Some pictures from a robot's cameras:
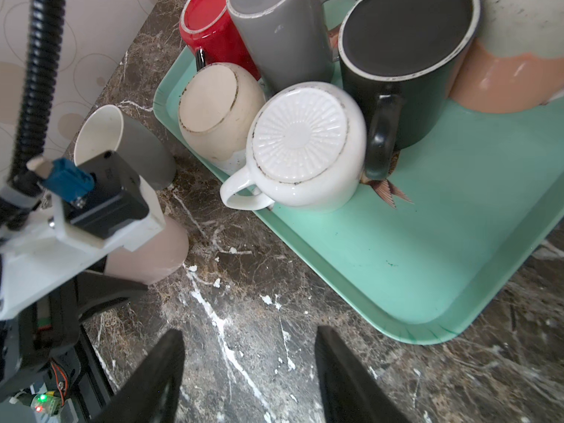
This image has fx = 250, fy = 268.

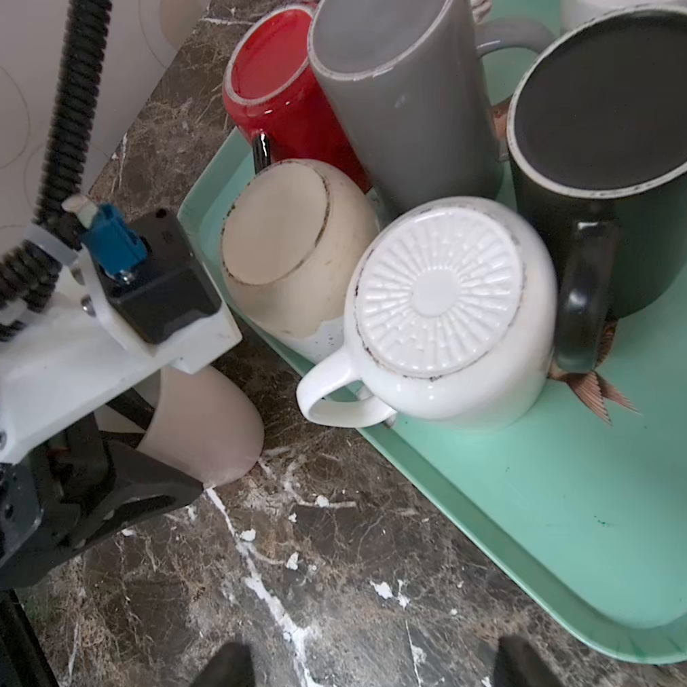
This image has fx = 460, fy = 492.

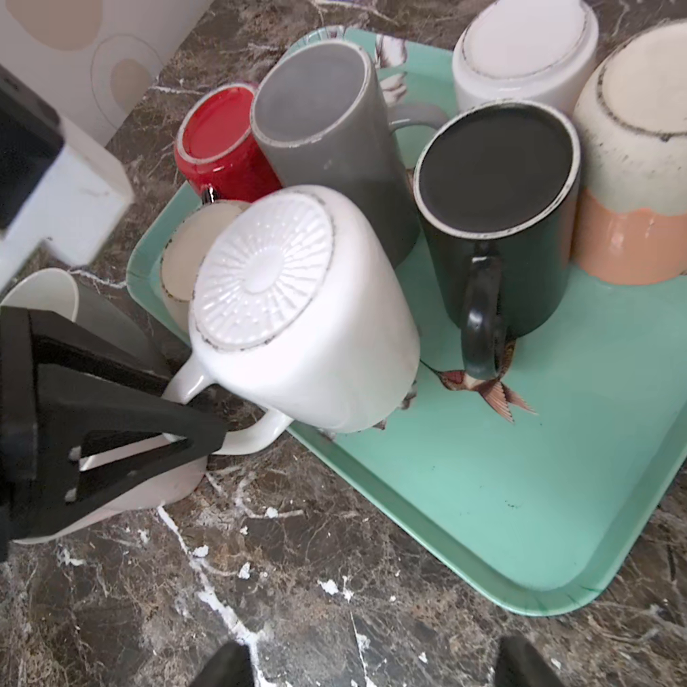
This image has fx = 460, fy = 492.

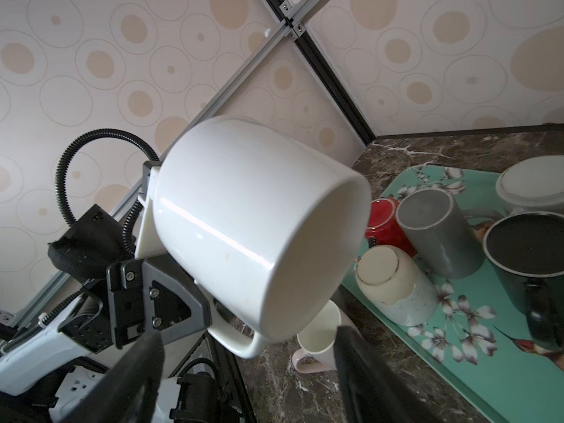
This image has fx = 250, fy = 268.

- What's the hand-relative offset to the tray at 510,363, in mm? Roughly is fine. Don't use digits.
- Right three hundred four millimetres; down two hundred two millimetres; forward one hundred twelve millimetres.
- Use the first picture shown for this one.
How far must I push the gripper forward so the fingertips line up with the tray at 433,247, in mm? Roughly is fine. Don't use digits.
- One hundred three millimetres.
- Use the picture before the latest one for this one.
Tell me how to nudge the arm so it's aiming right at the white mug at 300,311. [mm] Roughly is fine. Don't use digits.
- Left twenty-six millimetres; up thirty-nine millimetres.
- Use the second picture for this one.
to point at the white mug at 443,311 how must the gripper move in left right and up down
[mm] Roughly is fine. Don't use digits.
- Right thirty millimetres; up thirty-five millimetres.
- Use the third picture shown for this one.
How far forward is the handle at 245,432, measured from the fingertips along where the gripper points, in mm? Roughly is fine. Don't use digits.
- One hundred sixty millimetres.
